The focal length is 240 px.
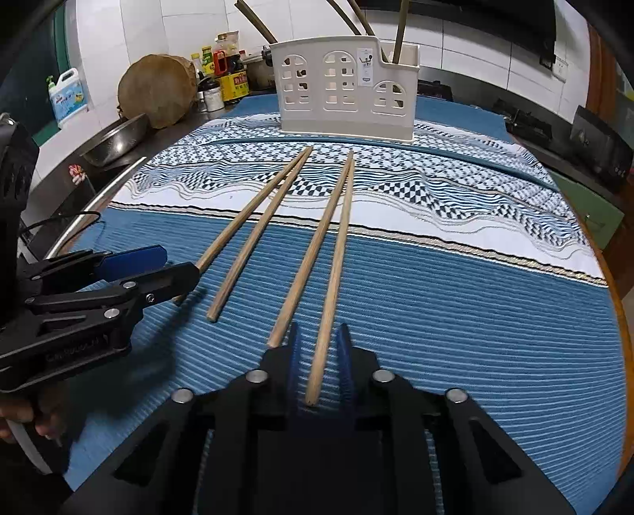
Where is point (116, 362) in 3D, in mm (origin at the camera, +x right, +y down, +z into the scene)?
(-143, 66, 122)

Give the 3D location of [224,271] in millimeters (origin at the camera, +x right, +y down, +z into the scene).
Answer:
(-65, 1, 166)

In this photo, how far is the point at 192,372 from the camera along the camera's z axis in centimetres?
12.0

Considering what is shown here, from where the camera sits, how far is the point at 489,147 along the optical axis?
280 mm

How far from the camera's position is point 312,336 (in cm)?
13.1

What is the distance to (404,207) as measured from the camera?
19.3 centimetres

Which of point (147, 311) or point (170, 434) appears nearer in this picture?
point (170, 434)

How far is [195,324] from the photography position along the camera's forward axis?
0.140m

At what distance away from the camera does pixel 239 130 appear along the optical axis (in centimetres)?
35.3

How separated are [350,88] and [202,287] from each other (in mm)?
277

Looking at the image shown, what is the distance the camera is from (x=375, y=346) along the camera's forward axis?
12.4cm

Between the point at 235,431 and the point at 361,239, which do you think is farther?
the point at 361,239

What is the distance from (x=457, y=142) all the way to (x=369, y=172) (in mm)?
196

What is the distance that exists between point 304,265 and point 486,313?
12.4 cm

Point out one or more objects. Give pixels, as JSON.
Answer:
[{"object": "metal bowl", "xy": [115, 141]}, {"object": "detergent jug", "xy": [67, 97]}]

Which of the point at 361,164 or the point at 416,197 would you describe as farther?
the point at 361,164

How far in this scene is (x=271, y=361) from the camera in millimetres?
91

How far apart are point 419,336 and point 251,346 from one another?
94 mm
